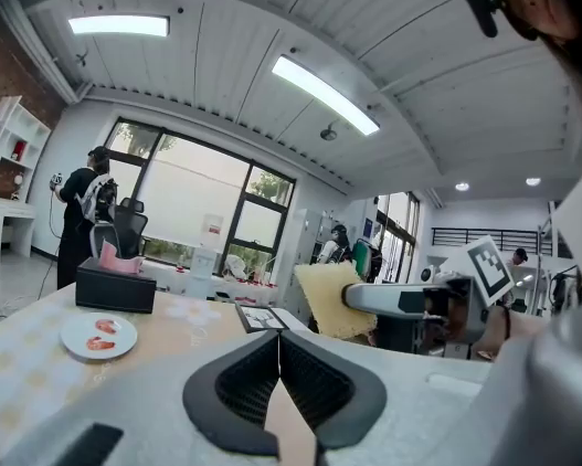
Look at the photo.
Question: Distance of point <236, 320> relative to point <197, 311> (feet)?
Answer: 0.4 feet

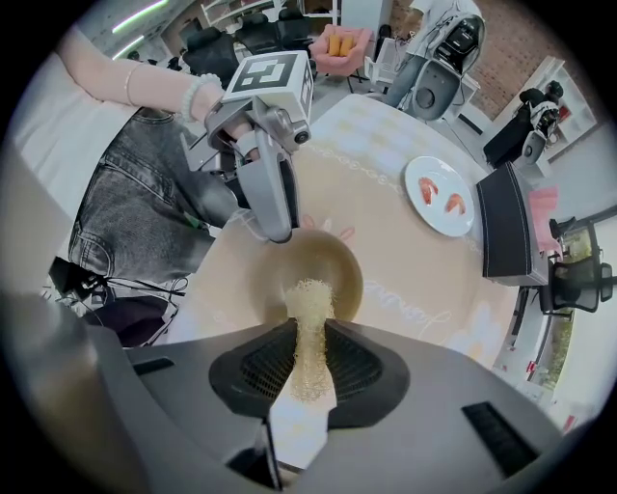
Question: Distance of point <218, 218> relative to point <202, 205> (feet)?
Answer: 0.3 feet

